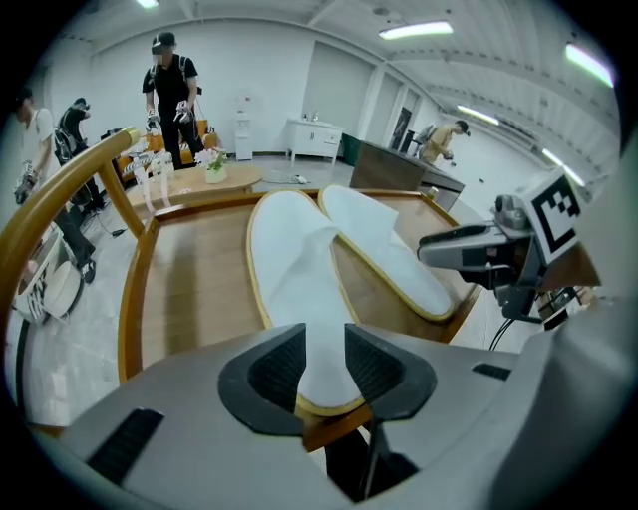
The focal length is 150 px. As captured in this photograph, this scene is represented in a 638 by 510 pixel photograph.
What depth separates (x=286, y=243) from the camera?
0.580 feet

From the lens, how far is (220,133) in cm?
198.6

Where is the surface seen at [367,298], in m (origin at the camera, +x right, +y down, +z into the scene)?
(0.050, 0.051, 0.165)

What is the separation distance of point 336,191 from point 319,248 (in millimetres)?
133

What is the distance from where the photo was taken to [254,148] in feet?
8.126

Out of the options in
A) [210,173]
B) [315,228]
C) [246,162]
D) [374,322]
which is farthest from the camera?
[246,162]

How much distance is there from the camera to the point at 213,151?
604mm

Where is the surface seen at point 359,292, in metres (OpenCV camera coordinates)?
(0.042, 0.045, 0.168)

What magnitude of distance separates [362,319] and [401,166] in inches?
30.27

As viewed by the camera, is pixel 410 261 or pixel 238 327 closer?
pixel 238 327

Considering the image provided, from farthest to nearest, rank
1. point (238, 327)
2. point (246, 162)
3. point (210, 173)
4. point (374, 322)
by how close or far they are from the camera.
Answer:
point (246, 162) → point (210, 173) → point (374, 322) → point (238, 327)

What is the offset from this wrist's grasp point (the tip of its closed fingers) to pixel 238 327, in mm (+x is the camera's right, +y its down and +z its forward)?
(-85, 14, 9)

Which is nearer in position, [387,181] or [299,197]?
[299,197]

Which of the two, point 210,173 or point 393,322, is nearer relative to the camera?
point 393,322

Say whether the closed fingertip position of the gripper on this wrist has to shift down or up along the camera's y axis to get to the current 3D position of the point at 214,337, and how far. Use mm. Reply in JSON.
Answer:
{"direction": "down", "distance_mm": 21}

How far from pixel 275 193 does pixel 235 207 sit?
0.215ft

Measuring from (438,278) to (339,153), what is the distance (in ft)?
12.813

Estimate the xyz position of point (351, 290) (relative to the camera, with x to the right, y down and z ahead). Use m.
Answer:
(0.032, 0.042, 0.168)

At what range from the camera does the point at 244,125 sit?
6.224 ft

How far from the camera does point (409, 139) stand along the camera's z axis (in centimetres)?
84.5

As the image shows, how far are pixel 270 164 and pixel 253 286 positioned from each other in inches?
110.63

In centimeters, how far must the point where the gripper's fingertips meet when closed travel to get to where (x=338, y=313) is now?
3.9

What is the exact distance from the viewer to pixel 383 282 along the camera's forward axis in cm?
18.2

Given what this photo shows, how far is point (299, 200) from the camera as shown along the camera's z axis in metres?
0.218

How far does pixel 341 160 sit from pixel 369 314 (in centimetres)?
396.6

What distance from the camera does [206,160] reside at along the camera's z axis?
0.575 m

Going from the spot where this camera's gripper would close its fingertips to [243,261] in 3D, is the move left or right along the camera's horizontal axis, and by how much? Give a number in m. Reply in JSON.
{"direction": "left", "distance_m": 0.098}
